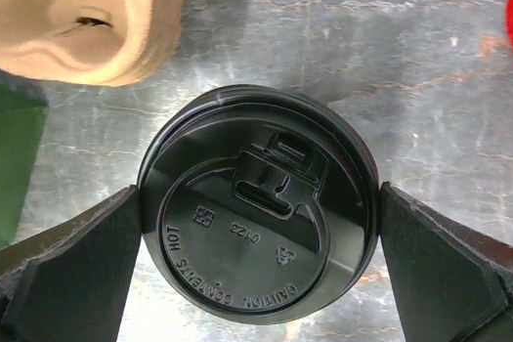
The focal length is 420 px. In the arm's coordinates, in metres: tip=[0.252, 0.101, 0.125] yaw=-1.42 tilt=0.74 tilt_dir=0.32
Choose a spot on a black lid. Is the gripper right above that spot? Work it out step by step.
Black lid: pixel (259, 180)
Spot straight below the gripper: (260, 195)
Error right in the picture: about 0.001 m
Error up in the picture: about 0.008 m
Picture right, in the arm's axes = (cos(yaw), sin(yaw)) = (cos(-1.42), sin(-1.42)) = (0.150, -0.989)
Picture up, in the arm's axes = (-sin(yaw), cos(yaw)) = (0.989, 0.150)
Move = error right * picture right + error up * picture up = 0.001 * (0.150, -0.989) + 0.008 * (0.989, 0.150) = (0.008, 0.000) m
New position = tip + move = (0.252, 0.101) + (0.008, 0.000) = (0.260, 0.101) m
Distance to move = sqrt(0.008^2 + 0.000^2) = 0.008 m
Lined up (within 0.02 m)? 0.008 < 0.02, so yes
